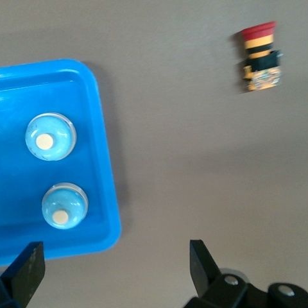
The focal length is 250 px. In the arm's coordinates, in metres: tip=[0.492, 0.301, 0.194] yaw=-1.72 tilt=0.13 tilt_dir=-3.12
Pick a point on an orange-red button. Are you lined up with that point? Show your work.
Orange-red button: at (260, 58)
Spot straight below the gripper: (120, 163)
Error right in the picture ≈ 0.175 m
Error up in the picture ≈ 0.139 m
Picture right, in the arm's axes = (cos(yaw), sin(yaw)) = (cos(-1.72), sin(-1.72)) = (-0.149, -0.989)
Picture up, in the arm's axes = (-sin(yaw), cos(yaw)) = (0.989, -0.149)
Move = error right × picture right + error up × picture up = 0.175 × (-0.149, -0.989) + 0.139 × (0.989, -0.149) = (0.111, -0.194) m
Goal = tip + move = (0.492, 0.301) + (0.111, -0.194) = (0.603, 0.107) m
Length of the move = √(0.111² + (-0.194)²) = 0.224 m
Lined up (within 0.02 m)? 0.224 ≥ 0.02, so no
